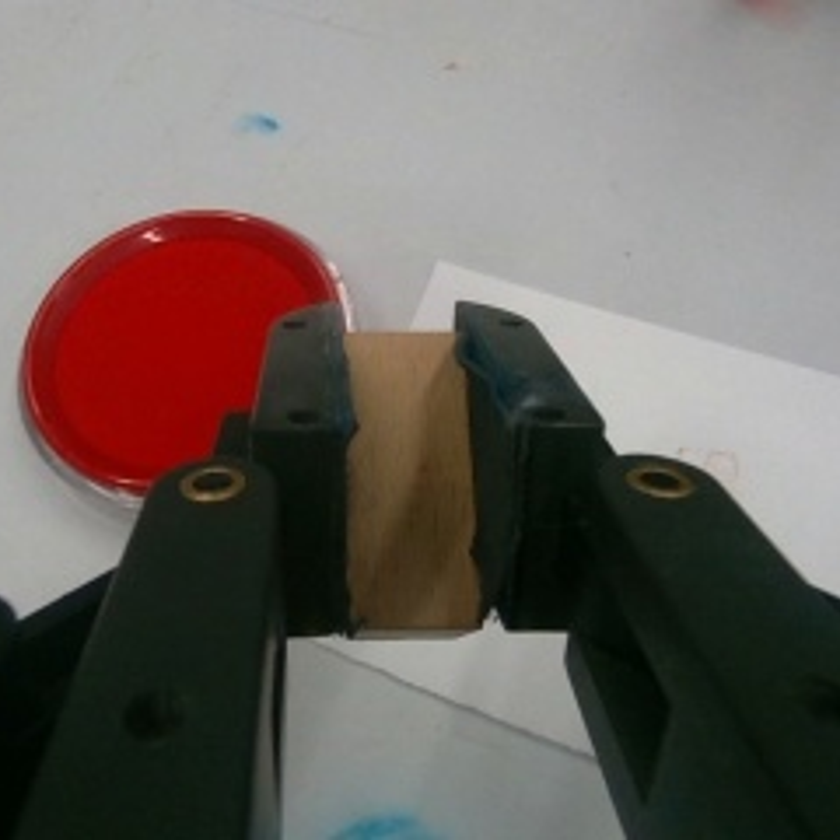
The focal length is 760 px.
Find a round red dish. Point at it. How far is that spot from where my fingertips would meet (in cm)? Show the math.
Where the fingertips would meet: pixel (391, 387), depth ≈ 10.8 cm
Round red dish: pixel (141, 355), depth ≈ 17.6 cm
Ahead = object depth − fingertip depth = 17.6 − 10.8 = 6.8 cm
Right of the fingertips ≈ -5.5 cm
Down from the fingertips ≈ -1.1 cm
Straight-line distance = √(ahead² + right² + down²) = √(6.8² + (-5.5)² + (-1.1)²) = 8.8 cm
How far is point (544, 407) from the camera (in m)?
0.084
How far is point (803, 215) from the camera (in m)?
0.195
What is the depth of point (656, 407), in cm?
17.5
